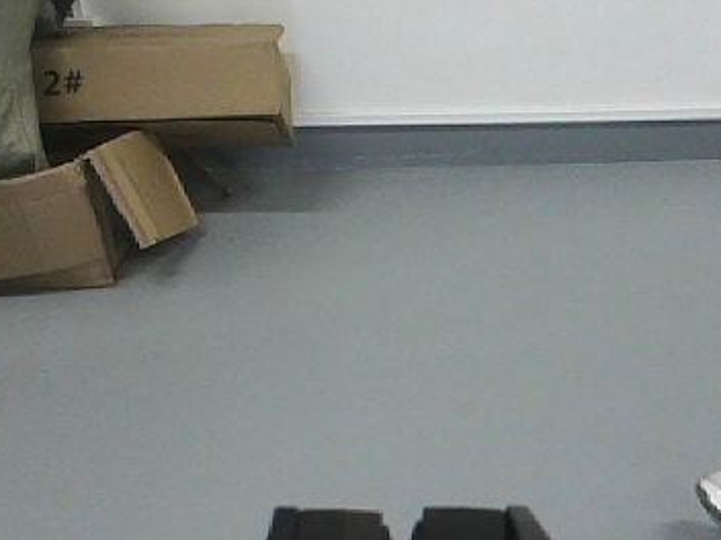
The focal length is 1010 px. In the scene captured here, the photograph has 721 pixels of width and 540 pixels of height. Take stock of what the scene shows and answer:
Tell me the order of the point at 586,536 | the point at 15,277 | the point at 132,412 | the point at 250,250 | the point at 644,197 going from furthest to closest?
1. the point at 644,197
2. the point at 250,250
3. the point at 15,277
4. the point at 132,412
5. the point at 586,536

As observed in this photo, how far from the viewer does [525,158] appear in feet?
7.91

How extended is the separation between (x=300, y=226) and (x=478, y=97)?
52.9 cm

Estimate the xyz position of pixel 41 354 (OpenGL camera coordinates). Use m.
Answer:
(-0.552, -0.149, -1.791)

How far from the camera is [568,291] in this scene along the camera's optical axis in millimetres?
1911

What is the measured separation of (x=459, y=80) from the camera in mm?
2336

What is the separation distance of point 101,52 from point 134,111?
142 millimetres

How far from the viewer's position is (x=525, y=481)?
145.1 cm

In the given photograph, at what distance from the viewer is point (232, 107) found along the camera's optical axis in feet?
6.75

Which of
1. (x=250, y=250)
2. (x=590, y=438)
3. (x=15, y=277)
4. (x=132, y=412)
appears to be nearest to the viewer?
(x=590, y=438)

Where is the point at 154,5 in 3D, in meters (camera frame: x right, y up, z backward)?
(-0.446, 0.576, -2.271)

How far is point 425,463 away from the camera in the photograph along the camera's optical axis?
149.6 centimetres

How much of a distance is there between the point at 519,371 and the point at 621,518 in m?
0.37

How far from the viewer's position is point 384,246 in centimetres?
209.3

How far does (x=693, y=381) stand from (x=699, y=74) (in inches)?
36.83

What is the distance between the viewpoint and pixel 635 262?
1994mm

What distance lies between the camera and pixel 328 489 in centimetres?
145.2

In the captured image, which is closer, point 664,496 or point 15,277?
point 664,496

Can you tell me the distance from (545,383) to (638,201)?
72.8 cm

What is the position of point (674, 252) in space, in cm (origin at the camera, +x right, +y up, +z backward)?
(62.9, 3.5, -202.2)

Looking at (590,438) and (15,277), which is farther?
(15,277)

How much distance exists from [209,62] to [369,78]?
16.54 inches

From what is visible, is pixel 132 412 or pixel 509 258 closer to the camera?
pixel 132 412
